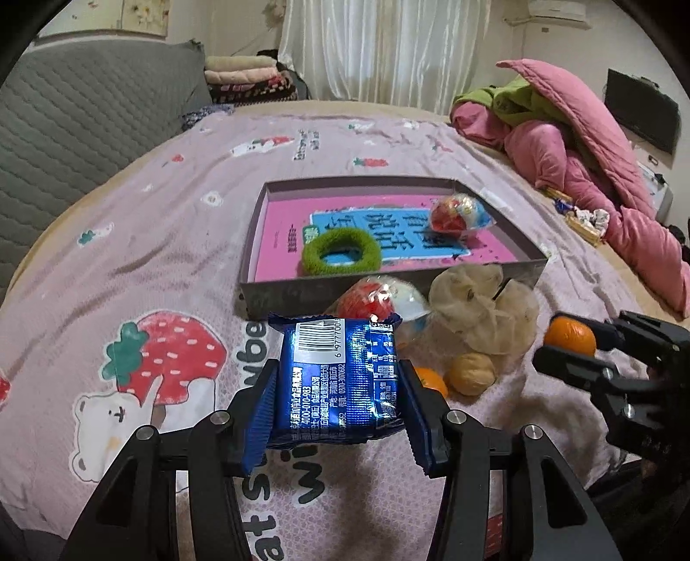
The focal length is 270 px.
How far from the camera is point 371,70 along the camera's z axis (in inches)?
81.61

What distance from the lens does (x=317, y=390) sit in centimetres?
9.7

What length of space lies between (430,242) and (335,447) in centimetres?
23.0

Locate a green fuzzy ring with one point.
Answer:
(340, 254)

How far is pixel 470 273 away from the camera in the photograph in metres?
0.174

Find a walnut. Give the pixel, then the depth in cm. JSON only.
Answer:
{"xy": [471, 371], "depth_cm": 15.8}

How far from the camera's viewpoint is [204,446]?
0.058 m

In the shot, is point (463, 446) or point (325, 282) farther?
point (325, 282)

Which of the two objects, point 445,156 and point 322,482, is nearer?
point 322,482

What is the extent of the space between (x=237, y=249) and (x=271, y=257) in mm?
47

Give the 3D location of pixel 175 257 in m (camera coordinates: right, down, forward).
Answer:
(-0.191, -0.028, 0.259)

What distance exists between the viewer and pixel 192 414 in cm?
13.6

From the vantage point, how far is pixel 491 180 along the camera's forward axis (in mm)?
496

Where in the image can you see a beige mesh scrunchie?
(480, 306)

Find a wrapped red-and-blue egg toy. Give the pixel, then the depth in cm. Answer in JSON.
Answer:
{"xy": [458, 215], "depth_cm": 26.8}

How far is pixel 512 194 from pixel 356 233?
0.414 m

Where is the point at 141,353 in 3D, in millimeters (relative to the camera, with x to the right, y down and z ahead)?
(-163, 55, 162)

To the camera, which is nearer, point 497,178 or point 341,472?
point 341,472

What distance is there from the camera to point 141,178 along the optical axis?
0.444 metres

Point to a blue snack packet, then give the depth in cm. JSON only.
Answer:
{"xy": [340, 380], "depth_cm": 10.1}

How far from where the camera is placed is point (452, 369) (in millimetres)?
170

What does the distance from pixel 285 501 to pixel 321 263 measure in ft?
0.582

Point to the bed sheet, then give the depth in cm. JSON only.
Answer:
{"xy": [171, 241], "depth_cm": 27.6}
